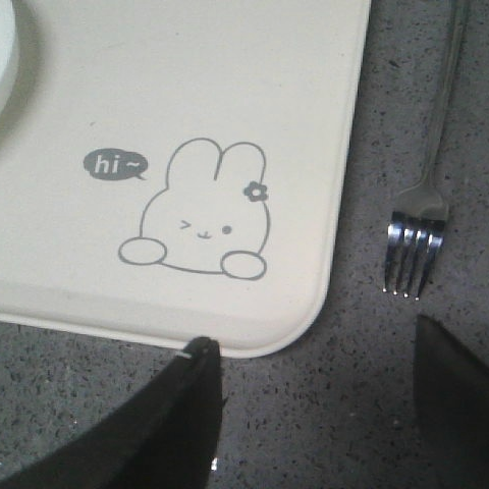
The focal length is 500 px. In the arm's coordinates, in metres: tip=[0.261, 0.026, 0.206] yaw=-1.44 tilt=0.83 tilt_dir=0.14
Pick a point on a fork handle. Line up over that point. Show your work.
Fork handle: at (446, 76)
Going straight down, the gripper lands at: (325, 420)
Gap right in the picture ≈ 0.069 m
Gap up in the picture ≈ 0.170 m
Picture right, in the arm's axes = (cos(yaw), sin(yaw)) = (cos(-1.44), sin(-1.44)) = (0.130, -0.991)
Picture up, in the arm's axes = (-sin(yaw), cos(yaw)) = (0.991, 0.130)
Move = gap right × picture right + gap up × picture up = 0.069 × (0.130, -0.991) + 0.170 × (0.991, 0.130) = (0.177, -0.046) m
Goal = tip + move = (0.261, 0.026) + (0.177, -0.046) = (0.438, -0.020) m
Length of the move = √(0.177² + (-0.046)²) = 0.183 m
Lined up before the move (within 0.02 m)? 0.183 ≥ 0.02, so no
